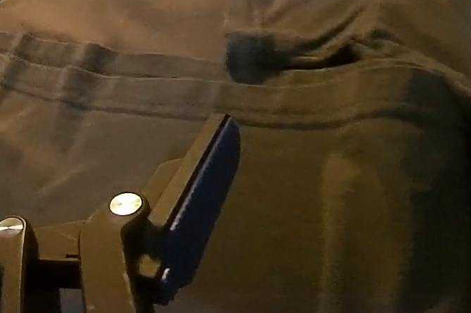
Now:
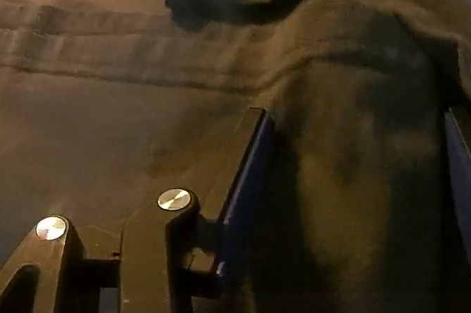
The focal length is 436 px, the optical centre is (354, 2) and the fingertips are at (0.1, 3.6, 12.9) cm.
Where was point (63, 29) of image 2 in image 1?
[114, 70]
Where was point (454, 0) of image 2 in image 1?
out of view
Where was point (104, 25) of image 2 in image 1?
[156, 68]
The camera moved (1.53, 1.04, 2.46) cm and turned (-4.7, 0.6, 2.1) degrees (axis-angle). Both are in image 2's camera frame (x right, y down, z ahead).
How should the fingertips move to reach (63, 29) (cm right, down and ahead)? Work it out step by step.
Match in image 1: (114, 70)
Lens distortion: too large to triangulate
Estimated depth ≈ 16.8 cm
Right of the camera ≈ -13.4 cm
Down from the camera ≈ 1.2 cm
From the fingertips = (right, down, depth) - fingertips = (-13.4, 1.2, 16.8) - (0.1, 3.6, 12.9) = (-13.5, -2.4, 3.9) cm
Between the fingers? no
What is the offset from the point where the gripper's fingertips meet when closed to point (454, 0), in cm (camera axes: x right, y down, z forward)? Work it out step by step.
Match in image 1: out of view, so can't triangulate
Estimated depth ≈ 13.4 cm
Right of the camera = (x - centre x) * depth / focal length = (454 - 354) * 13.4 / 436 = 3.1 cm
Down from the camera = (y - centre y) * depth / focal length = (0 - 2) * 13.4 / 436 = -0.1 cm
From the fingertips = (right, down, depth) - fingertips = (3.1, -0.1, 13.4) - (0.1, 3.6, 12.9) = (3.0, -3.7, 0.5) cm
Between the fingers? no
